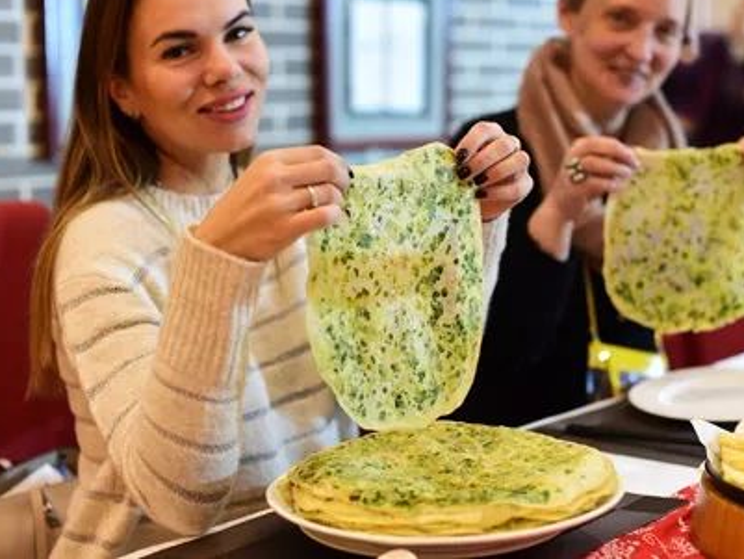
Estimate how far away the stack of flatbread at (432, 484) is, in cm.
112.6
